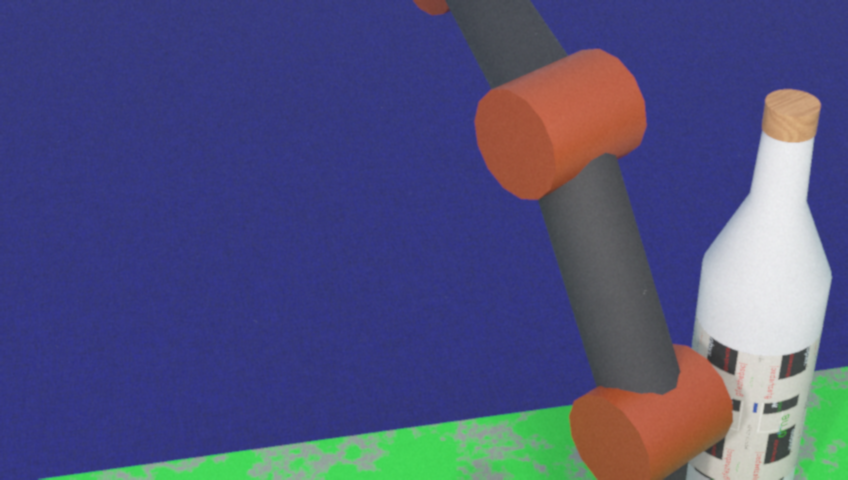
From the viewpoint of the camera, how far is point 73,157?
2.64 metres

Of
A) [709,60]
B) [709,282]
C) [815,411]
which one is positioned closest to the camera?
[709,282]

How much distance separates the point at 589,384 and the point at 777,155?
1326 millimetres

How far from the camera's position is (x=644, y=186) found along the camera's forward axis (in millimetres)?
2547

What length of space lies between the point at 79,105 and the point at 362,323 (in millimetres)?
867

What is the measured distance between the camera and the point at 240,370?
84.90 inches

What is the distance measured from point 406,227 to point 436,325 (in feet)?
0.87

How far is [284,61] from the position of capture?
2923 mm

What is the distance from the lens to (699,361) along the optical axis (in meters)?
0.86

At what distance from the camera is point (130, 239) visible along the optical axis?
2.43 m

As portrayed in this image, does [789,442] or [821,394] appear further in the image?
[821,394]

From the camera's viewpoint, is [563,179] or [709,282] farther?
[709,282]

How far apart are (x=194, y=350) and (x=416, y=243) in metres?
0.43

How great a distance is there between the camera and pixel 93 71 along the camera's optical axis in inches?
113.97

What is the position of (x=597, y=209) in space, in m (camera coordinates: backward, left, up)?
(-0.814, -0.096, 0.017)

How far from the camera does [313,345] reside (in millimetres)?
2202

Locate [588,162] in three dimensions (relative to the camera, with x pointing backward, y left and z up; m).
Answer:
(-0.808, -0.090, 0.042)

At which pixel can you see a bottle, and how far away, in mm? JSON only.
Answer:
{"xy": [766, 303], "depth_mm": 856}
